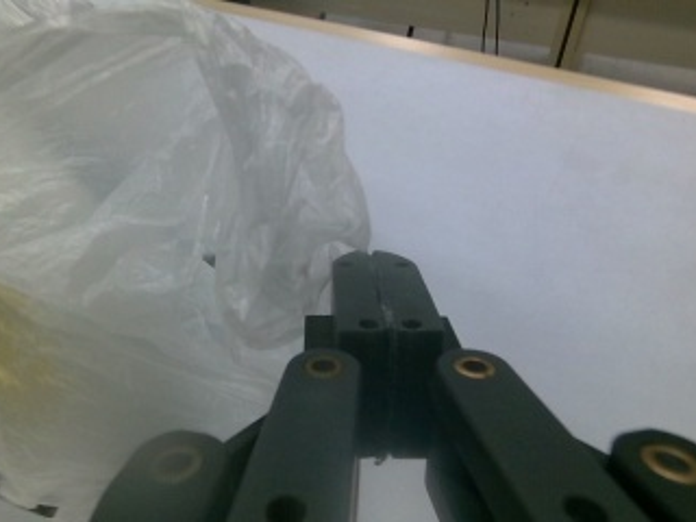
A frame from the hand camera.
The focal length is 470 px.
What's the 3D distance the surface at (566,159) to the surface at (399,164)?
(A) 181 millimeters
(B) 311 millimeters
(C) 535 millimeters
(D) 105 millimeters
D
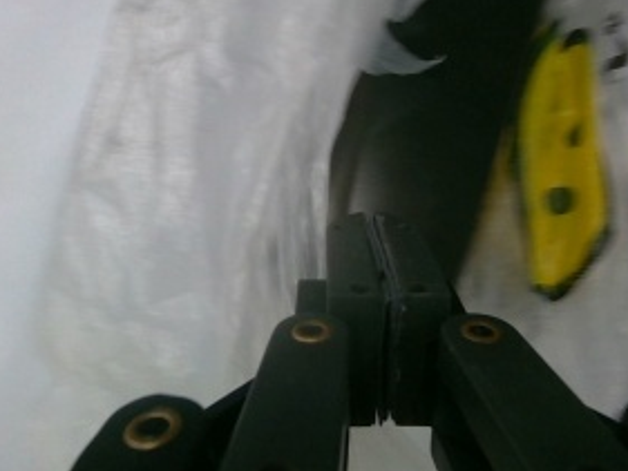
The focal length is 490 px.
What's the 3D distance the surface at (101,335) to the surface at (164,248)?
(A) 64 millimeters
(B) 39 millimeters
B
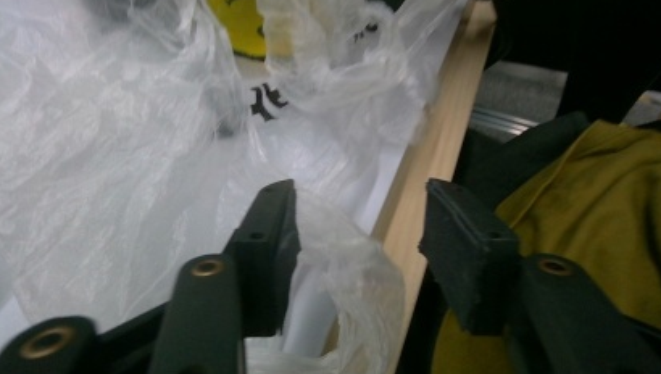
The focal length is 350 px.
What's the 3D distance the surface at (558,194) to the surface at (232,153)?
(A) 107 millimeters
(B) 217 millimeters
B
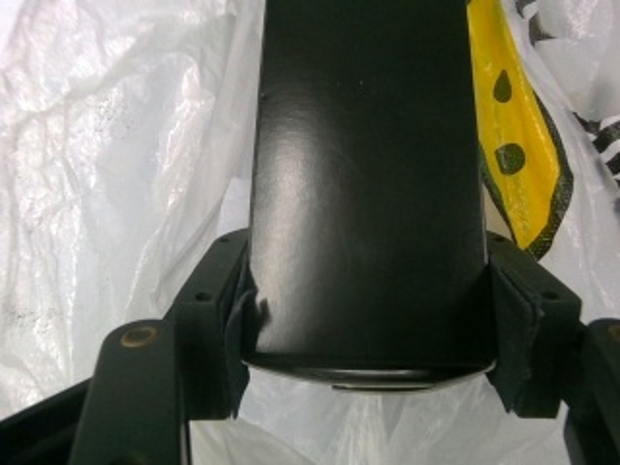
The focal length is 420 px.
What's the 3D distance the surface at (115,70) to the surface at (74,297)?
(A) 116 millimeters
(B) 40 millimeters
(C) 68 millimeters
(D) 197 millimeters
A
